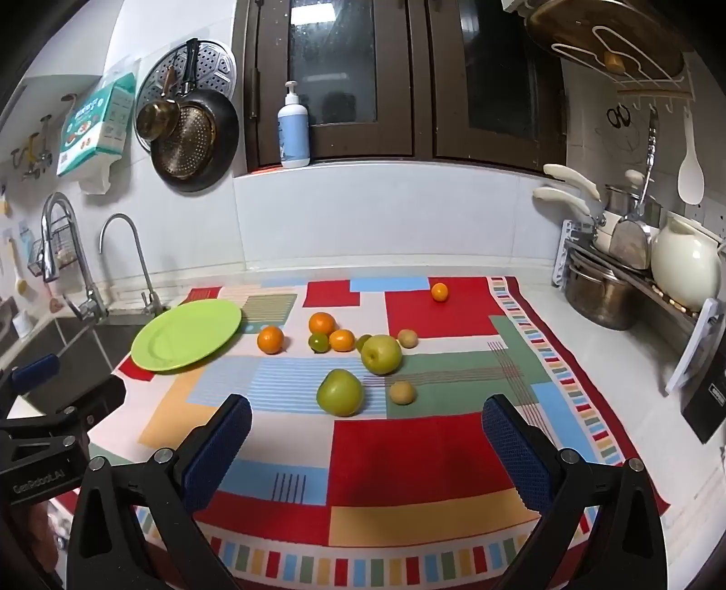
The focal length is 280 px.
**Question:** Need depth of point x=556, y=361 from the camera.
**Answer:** About 33.9 cm from the camera.

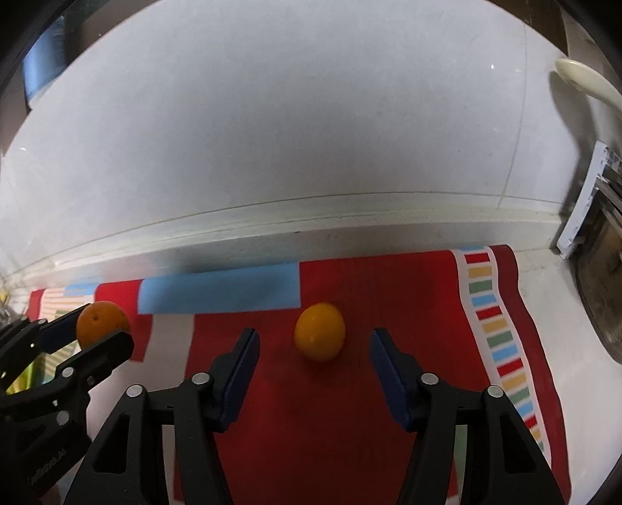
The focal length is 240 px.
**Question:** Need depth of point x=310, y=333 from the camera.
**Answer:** About 13.6 cm from the camera.

